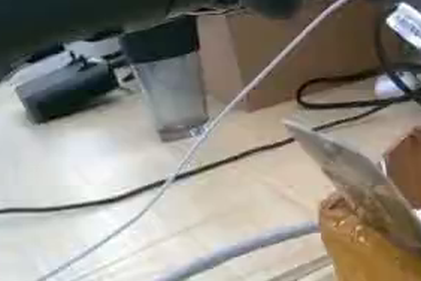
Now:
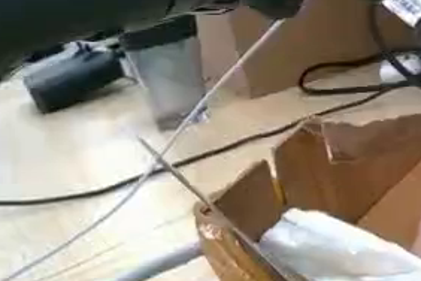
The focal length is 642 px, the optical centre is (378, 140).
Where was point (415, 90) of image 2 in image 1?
[414, 105]
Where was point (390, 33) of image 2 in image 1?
[392, 51]
